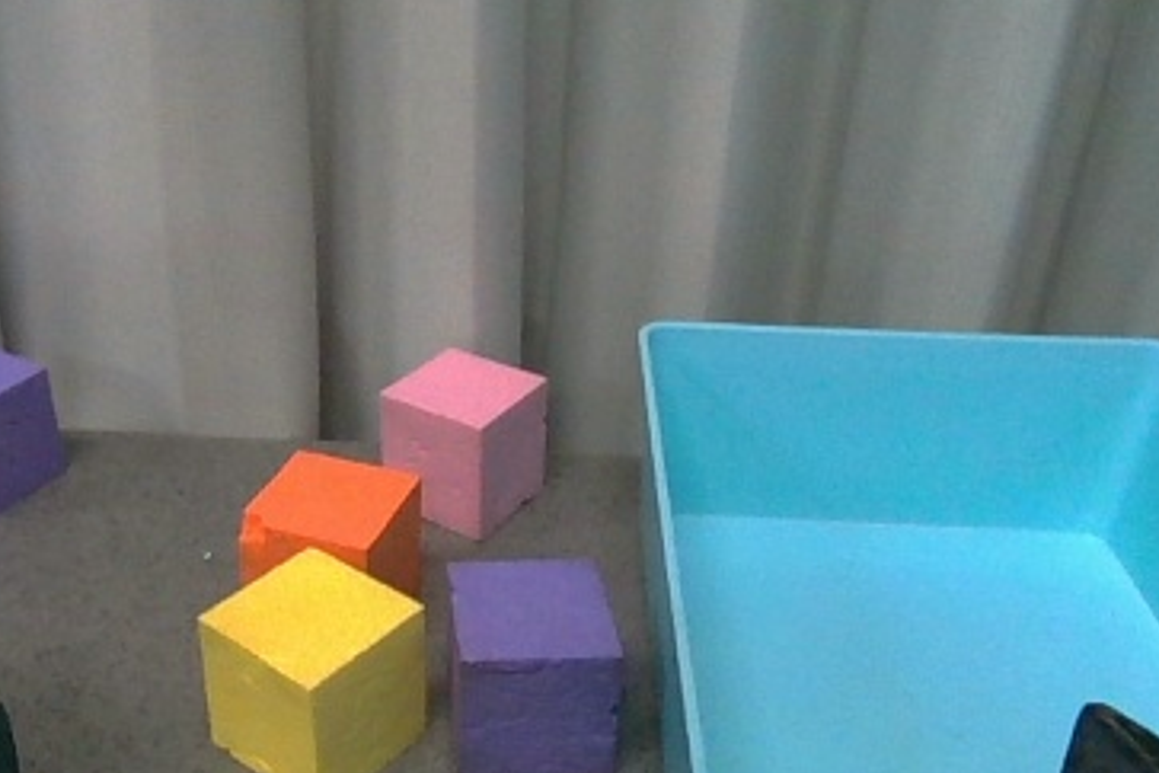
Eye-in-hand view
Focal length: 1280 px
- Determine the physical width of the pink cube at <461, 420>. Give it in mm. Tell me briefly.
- Measured across, the pink cube at <461, 420> comes to 82mm.
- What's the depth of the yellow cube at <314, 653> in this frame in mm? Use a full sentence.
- From the viewpoint of this photo, the yellow cube at <314, 653> is 444mm away.
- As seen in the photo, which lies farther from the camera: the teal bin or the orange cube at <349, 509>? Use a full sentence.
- Between the teal bin and the orange cube at <349, 509>, the object deeper in the scene is the teal bin.
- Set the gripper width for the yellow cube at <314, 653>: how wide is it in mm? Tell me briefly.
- For the yellow cube at <314, 653>, the width is 93mm.
